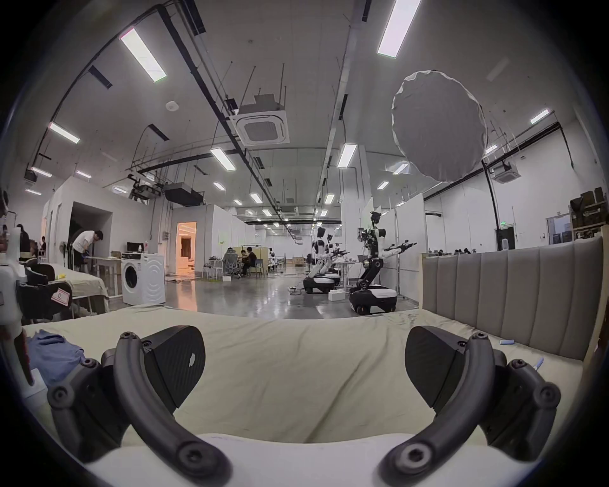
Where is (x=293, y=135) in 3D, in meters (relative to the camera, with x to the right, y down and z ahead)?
(-0.408, -3.979, 5.842)

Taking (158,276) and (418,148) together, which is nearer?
(418,148)

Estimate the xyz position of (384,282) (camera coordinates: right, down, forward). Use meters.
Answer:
(1.895, 0.920, 3.922)

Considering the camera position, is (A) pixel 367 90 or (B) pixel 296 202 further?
(B) pixel 296 202

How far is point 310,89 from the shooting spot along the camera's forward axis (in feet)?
12.282

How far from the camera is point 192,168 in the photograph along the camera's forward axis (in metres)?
6.611

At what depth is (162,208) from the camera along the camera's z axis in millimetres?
6162

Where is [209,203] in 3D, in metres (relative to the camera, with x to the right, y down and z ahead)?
(-4.421, -1.888, 7.548)

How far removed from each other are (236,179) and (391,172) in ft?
23.145

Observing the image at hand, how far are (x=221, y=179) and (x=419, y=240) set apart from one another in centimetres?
793.7

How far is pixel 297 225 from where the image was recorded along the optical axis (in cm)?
847.5

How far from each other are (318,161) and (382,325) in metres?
7.552

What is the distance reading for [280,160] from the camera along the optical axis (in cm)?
731.5

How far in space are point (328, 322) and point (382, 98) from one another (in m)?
5.826

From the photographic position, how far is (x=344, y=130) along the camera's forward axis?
549.5 centimetres

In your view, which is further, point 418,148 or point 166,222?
point 166,222

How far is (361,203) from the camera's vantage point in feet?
21.082

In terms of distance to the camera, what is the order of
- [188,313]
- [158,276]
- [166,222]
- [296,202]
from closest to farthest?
[188,313] → [158,276] → [166,222] → [296,202]

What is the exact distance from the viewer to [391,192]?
8.393m

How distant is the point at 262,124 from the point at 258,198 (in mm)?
5228

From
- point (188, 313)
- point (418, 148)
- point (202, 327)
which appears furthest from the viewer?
point (418, 148)

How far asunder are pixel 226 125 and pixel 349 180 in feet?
15.965

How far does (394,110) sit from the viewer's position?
43.04 inches
